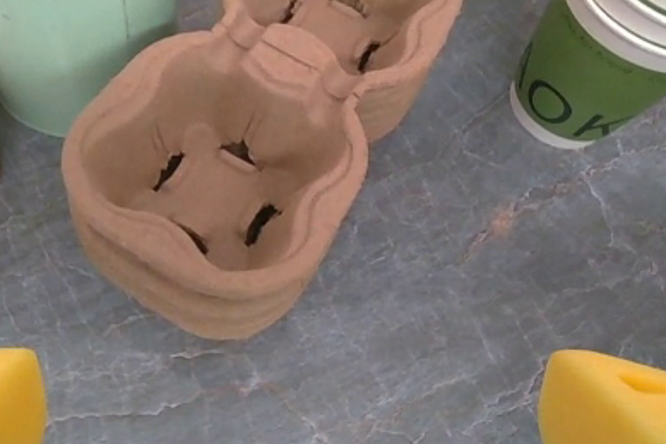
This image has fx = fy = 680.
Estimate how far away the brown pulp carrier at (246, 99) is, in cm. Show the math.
True size ≈ 10.1 cm
Edges: (153, 46), (367, 168)
Apparent size = sqrt((367 - 153)^2 + (168 - 46)^2) = 246 px
Depth = focal length * true size / apparent size = 680 * 10.1 / 246 = 27.9 cm
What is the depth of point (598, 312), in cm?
34.5
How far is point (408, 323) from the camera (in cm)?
33.1
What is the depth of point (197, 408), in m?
0.302
